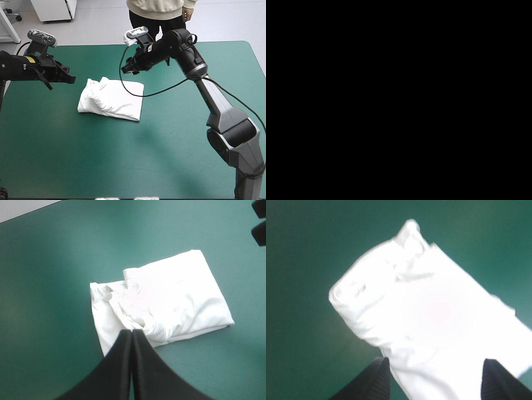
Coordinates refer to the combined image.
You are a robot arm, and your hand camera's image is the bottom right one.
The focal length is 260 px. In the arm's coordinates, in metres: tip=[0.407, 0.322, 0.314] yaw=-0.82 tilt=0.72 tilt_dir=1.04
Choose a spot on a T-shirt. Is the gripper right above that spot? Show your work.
T-shirt: at (433, 325)
Where the gripper would land: (475, 388)
Offset right in the picture ≈ -0.052 m
Offset up in the picture ≈ 0.082 m
Picture right, in the arm's axes = (cos(yaw), sin(yaw)) = (cos(-0.82), sin(-0.82)) = (0.682, -0.731)
Picture up, in the arm's axes = (-sin(yaw), cos(yaw)) = (0.731, 0.682)
Move = offset right * picture right + offset up * picture up = -0.052 * (0.682, -0.731) + 0.082 * (0.731, 0.682) = (0.024, 0.094) m
New position = tip + move = (0.407, 0.322) + (0.024, 0.094) = (0.431, 0.416) m
Distance to move = sqrt(0.024^2 + 0.094^2) = 0.097 m
Lined up (within 0.02 m)? 0.097 >= 0.02, so no
